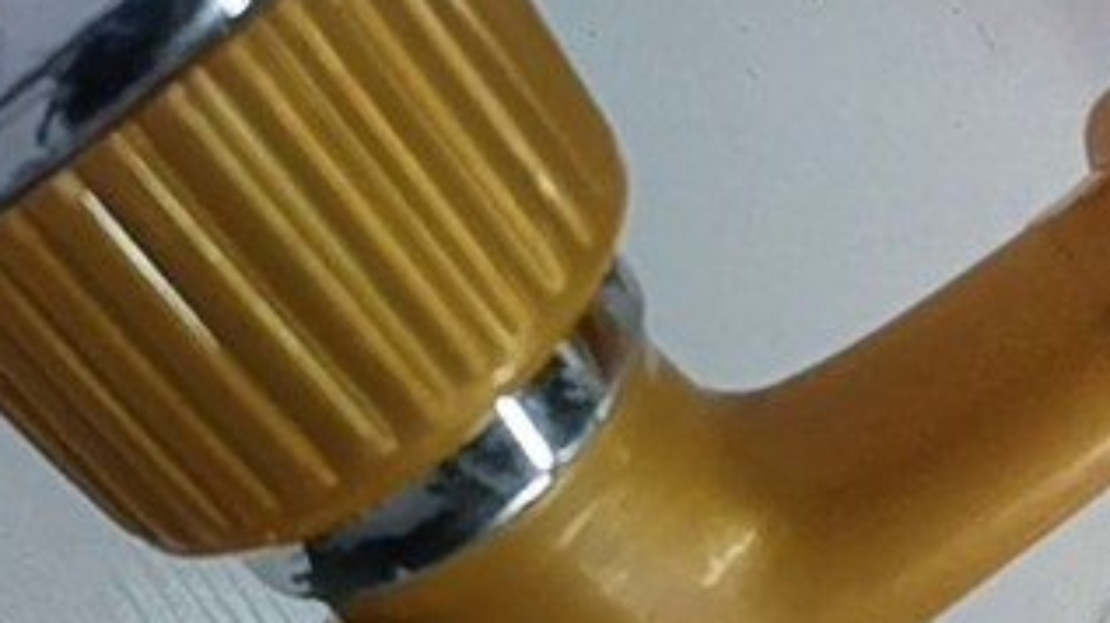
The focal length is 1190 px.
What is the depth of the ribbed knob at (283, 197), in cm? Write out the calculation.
Actual size: about 2.3 cm
Edge pixels: (162, 78), (492, 402)
Apparent size = sqrt((492 - 162)^2 + (402 - 78)^2) = 462 px
Distance from the camera = focal length * actual size / apparent size = 1190 * 2.3 / 462 = 5.9 cm
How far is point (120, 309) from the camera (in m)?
0.054
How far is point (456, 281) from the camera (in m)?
0.057
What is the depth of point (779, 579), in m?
0.068
